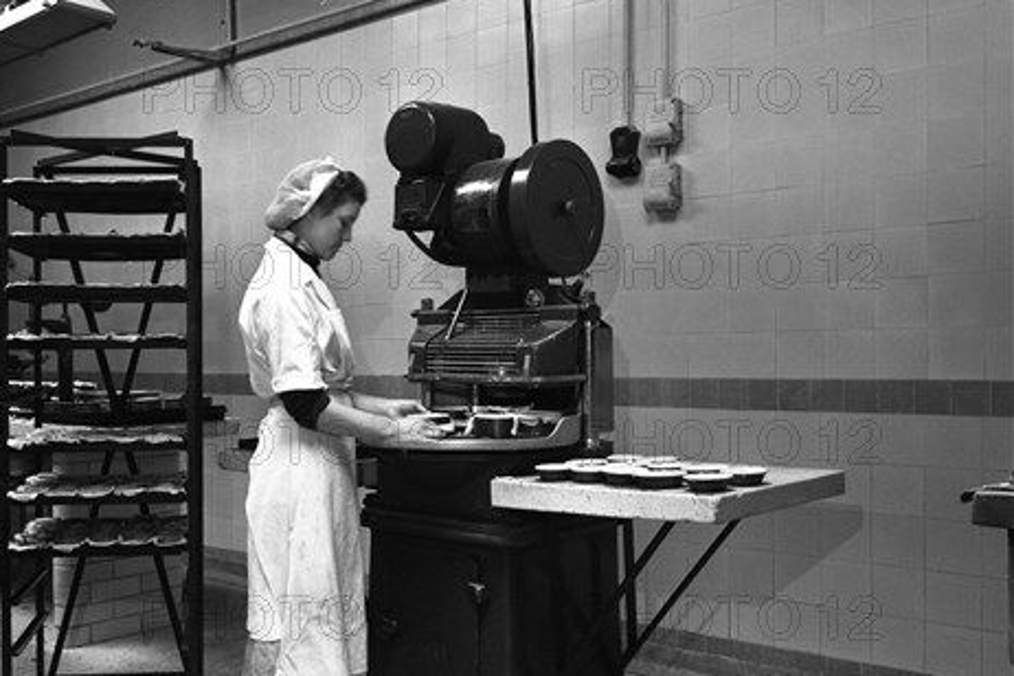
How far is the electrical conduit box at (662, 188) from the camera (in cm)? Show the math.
Endpoints: (662, 156), (662, 218)
True span ≈ 22.5 cm
Span in the image = 218 − 156 = 62 px
Focal length ≈ 1120 px
Depth = focal length × true span ÷ span in the image = 1120 × 22.5 ÷ 62 = 406.5 cm
